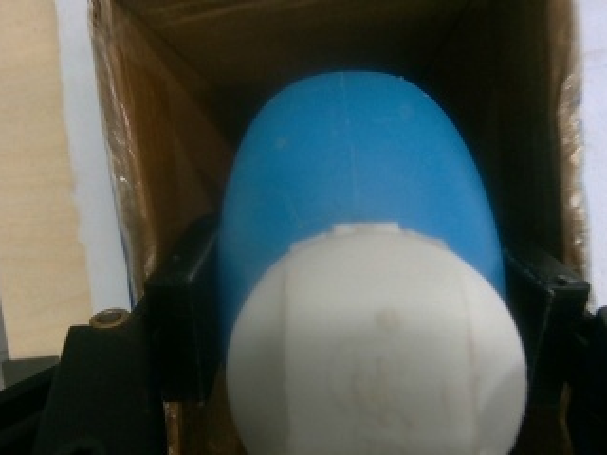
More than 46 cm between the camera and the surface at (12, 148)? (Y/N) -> N
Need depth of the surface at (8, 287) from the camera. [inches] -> Looks like 11.5 in.
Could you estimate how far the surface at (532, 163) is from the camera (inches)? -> Approximately 3.7 in.
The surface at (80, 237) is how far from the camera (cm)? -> 27.9 cm or so.
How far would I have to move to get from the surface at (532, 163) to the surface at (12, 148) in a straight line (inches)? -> About 12.8 in.
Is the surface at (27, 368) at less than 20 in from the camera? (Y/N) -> Y
